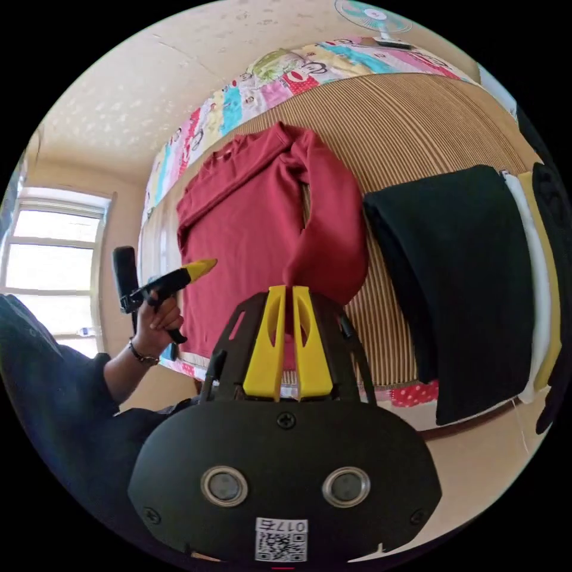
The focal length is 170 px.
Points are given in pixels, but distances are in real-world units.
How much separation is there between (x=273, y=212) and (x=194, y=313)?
1.191ft

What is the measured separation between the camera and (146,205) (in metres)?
0.832

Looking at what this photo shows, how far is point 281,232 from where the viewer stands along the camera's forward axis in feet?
1.024

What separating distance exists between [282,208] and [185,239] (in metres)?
0.367

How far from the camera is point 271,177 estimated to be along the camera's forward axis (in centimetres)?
31.8

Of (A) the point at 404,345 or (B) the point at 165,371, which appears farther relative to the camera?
(B) the point at 165,371

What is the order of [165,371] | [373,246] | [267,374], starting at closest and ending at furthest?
[267,374]
[373,246]
[165,371]

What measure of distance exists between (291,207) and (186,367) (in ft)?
2.001

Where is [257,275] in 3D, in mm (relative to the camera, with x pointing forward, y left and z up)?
(343, 60, 34)

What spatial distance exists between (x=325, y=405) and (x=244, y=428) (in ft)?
0.090

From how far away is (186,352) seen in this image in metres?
0.499

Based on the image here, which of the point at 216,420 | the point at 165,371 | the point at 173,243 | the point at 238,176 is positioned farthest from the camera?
the point at 165,371

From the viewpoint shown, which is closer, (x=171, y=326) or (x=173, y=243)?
(x=171, y=326)

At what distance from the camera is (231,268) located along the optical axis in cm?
37.9

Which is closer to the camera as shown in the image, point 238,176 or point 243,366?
point 243,366

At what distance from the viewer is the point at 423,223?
0.133m

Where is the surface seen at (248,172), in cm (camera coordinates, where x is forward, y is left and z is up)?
(34.7, 9.2, 29.7)

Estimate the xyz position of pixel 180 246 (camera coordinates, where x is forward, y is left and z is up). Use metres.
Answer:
(0.466, 0.343, 0.148)

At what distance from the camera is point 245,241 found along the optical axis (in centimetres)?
35.9

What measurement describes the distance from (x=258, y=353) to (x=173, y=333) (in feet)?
0.909

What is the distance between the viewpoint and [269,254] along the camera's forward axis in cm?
32.9

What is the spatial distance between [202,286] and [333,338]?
17.41 inches

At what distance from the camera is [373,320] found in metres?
0.232
